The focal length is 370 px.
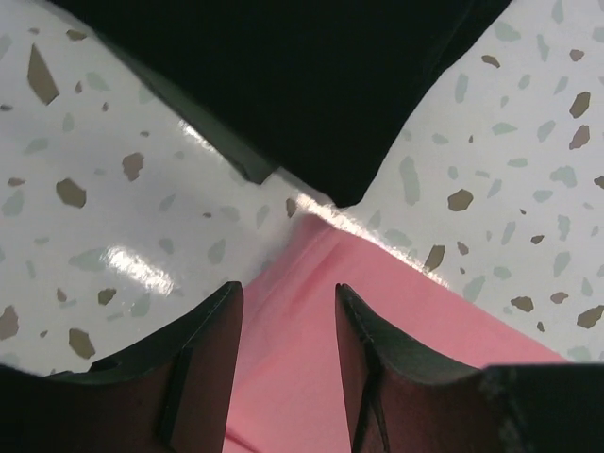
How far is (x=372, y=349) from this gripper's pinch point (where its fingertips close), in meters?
0.07

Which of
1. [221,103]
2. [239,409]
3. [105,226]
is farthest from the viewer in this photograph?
[239,409]

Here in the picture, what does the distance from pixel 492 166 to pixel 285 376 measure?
20.0 centimetres

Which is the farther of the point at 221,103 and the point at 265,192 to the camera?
the point at 265,192

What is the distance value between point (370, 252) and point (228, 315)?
0.15 metres

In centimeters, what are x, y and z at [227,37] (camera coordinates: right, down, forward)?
(-4.2, -10.0, 18.9)

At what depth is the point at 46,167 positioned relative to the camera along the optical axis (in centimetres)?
21.3

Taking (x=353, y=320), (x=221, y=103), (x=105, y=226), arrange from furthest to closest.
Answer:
(x=105, y=226) → (x=221, y=103) → (x=353, y=320)

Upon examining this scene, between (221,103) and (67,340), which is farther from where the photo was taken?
(67,340)

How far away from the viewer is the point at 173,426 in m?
0.07

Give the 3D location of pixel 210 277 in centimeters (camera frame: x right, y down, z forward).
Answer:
(-6.1, 3.0, 23.2)

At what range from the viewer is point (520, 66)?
0.25 m

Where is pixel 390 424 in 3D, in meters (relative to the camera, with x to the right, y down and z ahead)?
(0.013, 0.030, 0.057)

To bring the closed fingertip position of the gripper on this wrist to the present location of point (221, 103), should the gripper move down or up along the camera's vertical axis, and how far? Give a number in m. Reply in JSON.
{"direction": "up", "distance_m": 0.090}

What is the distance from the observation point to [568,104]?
256 millimetres

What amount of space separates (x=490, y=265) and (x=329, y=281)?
0.12 m

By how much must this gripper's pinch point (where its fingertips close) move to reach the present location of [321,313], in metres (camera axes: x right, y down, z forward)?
(0.017, 0.031, 0.096)

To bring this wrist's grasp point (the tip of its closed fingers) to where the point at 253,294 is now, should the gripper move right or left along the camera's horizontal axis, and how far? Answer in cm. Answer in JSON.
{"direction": "left", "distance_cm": 2.7}

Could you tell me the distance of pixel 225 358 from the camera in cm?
11.1

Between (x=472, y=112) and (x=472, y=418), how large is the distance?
250mm

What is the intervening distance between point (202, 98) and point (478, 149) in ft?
0.60

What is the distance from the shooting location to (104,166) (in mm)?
217

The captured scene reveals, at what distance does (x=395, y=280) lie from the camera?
25.0 cm

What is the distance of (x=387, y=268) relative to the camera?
9.76 inches

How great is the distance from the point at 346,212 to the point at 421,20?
117 millimetres

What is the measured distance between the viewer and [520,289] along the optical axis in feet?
0.86
